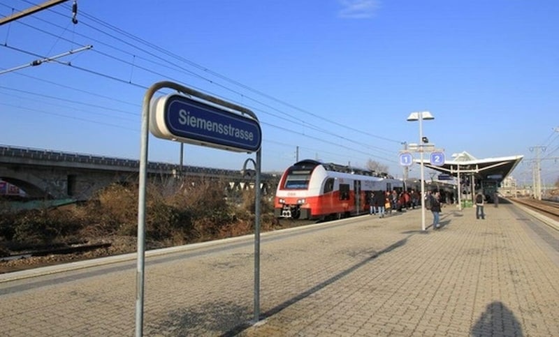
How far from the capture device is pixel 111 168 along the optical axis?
165 feet

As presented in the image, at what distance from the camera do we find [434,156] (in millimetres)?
23375

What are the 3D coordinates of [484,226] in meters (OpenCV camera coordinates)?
(9.22, 2.61, 19.78)

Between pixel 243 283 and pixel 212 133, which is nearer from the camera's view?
pixel 212 133

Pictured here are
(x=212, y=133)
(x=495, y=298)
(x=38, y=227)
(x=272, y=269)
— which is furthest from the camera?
(x=38, y=227)

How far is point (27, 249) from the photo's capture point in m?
15.0

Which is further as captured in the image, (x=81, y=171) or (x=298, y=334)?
(x=81, y=171)

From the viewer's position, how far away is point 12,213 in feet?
58.0

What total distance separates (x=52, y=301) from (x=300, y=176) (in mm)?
19891

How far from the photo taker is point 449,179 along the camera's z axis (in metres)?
44.8

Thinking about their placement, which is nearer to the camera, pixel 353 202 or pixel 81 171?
pixel 353 202

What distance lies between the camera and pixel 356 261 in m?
10.1

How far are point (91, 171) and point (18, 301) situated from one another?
150 feet

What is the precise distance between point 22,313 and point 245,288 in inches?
129

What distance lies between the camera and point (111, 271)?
9062 mm

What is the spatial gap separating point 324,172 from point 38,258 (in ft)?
53.1

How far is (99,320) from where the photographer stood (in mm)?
5574

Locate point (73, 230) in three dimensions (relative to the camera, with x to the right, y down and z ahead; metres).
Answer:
(-8.39, 2.53, 17.94)

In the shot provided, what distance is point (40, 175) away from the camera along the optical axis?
44.3 metres

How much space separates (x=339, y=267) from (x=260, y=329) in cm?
447

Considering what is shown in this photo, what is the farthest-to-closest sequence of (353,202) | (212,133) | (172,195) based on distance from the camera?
(353,202) > (172,195) > (212,133)

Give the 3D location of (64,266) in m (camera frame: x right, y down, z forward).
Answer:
(-4.60, 2.11, 9.42)

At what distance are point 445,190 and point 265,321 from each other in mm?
60301
